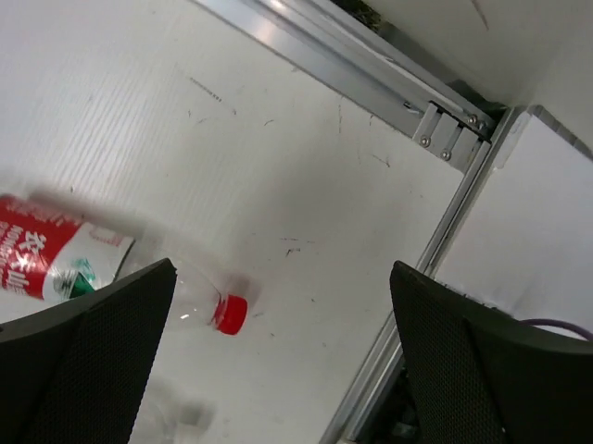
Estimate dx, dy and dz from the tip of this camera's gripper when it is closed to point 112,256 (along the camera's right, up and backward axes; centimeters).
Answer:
(-12.1, -0.4, -10.1)

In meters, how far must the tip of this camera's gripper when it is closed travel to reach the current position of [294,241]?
0.19

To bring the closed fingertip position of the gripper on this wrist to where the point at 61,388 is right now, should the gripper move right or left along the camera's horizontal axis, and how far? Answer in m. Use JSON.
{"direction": "left", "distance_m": 0.046}

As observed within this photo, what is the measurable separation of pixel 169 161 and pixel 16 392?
251 millimetres

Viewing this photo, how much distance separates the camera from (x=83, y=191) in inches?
11.27

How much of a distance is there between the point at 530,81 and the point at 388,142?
14.5 cm

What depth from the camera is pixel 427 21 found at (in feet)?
1.03

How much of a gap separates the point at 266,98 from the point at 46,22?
167mm

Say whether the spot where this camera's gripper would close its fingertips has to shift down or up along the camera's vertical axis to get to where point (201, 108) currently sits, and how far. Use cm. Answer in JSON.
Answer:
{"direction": "up", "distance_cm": 11.4}

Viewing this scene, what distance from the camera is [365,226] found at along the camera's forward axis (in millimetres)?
352

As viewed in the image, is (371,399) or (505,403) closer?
(505,403)

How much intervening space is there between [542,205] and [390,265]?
0.19m

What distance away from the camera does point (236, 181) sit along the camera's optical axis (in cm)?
31.4

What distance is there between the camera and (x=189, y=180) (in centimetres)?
30.4

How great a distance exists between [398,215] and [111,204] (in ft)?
0.85

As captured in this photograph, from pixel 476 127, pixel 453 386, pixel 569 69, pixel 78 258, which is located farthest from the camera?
pixel 476 127

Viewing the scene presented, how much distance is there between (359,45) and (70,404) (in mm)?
331

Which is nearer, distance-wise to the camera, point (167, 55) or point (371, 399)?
point (167, 55)

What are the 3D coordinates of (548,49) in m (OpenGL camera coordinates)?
(0.202, 0.143, -0.288)

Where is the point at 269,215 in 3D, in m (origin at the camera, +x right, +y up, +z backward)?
(-0.025, 0.010, -0.326)

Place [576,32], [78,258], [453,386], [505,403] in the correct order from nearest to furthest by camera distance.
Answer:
1. [505,403]
2. [453,386]
3. [78,258]
4. [576,32]

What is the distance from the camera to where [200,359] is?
1.106ft

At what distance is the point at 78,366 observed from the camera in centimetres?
8.5

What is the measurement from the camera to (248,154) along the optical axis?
0.31 m

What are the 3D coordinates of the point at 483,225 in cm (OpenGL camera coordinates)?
(19.8, 0.2, -38.3)

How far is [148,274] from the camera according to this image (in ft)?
0.41

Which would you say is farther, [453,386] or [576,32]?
[576,32]
